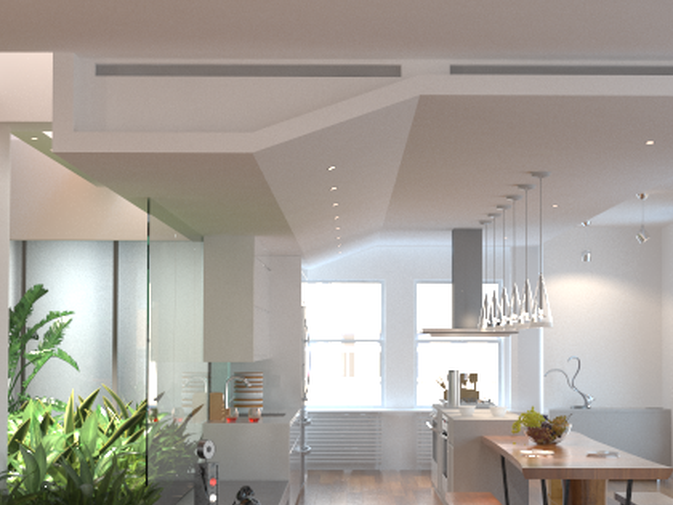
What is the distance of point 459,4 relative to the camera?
5357mm

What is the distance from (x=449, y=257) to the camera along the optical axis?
16.2 metres

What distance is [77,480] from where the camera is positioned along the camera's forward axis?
7.38 metres

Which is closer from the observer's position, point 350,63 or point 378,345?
point 350,63

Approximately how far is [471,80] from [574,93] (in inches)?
17.9

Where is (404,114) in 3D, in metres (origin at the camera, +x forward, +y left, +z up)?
(6.70, -0.32, 0.65)

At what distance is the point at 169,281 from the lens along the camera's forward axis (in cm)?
903

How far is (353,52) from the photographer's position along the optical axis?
625cm

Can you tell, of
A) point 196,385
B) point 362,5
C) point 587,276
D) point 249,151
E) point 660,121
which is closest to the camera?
point 362,5

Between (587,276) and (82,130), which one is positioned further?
(587,276)

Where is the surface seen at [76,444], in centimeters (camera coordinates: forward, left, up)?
(794, 145, -108)

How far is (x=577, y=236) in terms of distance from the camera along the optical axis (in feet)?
51.2

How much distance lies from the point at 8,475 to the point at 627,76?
3694 mm

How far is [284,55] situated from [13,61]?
181 cm

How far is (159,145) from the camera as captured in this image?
247 inches

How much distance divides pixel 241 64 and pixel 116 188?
5.14 ft

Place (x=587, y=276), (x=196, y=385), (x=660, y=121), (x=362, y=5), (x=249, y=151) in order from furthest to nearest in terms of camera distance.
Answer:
(x=587, y=276), (x=196, y=385), (x=660, y=121), (x=249, y=151), (x=362, y=5)

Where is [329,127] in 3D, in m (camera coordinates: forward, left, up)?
(6.30, 0.03, 0.55)

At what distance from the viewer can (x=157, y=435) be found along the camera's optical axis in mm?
8496

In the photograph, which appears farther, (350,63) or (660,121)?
(660,121)

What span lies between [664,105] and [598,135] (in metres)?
0.97

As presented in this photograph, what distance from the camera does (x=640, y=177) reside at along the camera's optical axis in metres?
9.31

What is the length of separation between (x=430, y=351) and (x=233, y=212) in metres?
7.42
